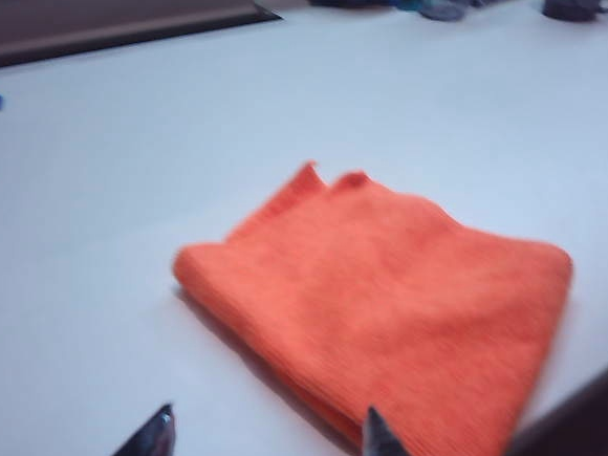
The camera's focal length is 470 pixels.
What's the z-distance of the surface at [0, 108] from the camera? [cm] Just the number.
44.6
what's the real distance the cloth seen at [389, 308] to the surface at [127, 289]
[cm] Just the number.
14.7
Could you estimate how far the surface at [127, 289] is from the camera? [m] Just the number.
0.271
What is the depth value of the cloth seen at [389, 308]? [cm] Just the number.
23.5
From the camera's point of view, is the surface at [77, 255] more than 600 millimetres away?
no
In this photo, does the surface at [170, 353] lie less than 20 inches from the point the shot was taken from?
yes
